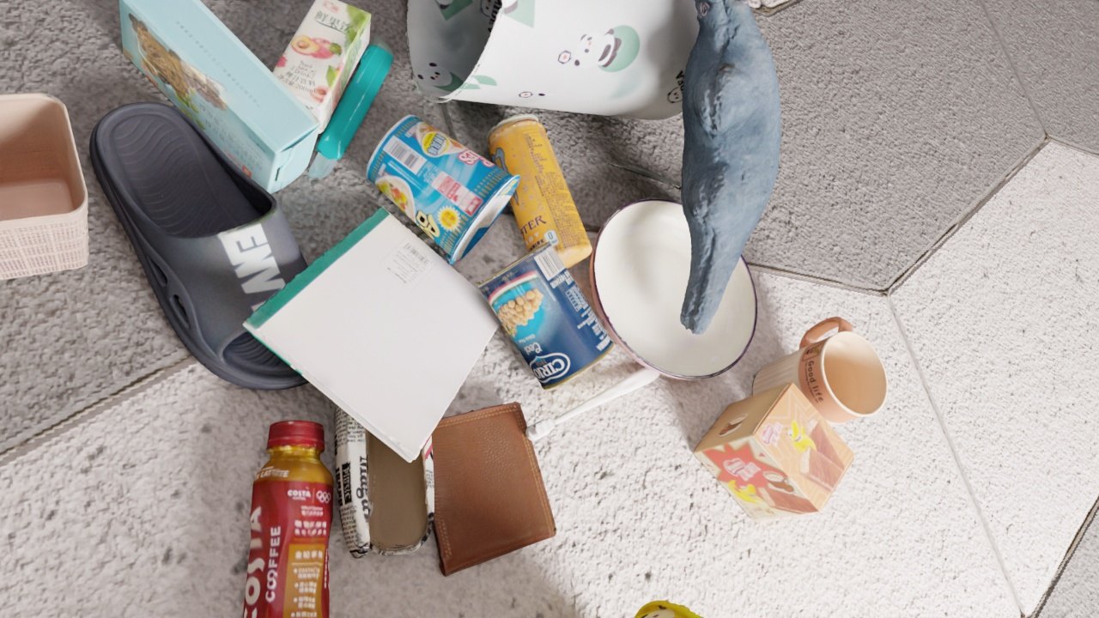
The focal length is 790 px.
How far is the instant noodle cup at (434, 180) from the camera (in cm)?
69.5
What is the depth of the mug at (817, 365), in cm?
79.5
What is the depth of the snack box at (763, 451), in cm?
74.5
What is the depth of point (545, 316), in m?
0.655
